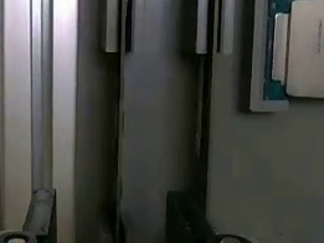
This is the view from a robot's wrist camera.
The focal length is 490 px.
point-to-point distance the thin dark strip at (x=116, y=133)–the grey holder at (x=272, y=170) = 7.5 cm
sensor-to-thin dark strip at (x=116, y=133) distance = 22.0 cm
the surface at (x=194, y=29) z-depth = 20.1 cm
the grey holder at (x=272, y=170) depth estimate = 24.1 cm
